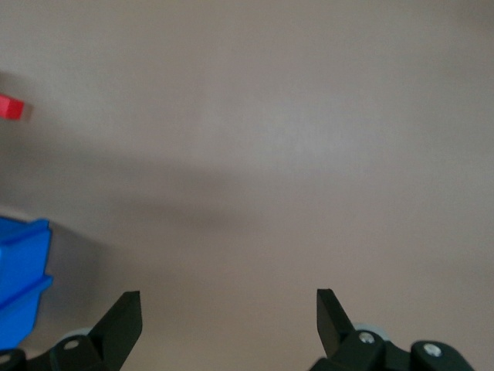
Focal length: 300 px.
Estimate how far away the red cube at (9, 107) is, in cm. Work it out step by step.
Actual size ~ 3.8 cm
Edges: (7, 118), (12, 98)
Size in the image = sqrt((12 - 7)**2 + (118 - 98)**2) = 21 px
Distance from the camera = focal length * actual size / size in the image = 300 * 3.8 / 21 = 54.3 cm
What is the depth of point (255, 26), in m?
0.541
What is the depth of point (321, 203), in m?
0.581
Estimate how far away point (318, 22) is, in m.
0.539
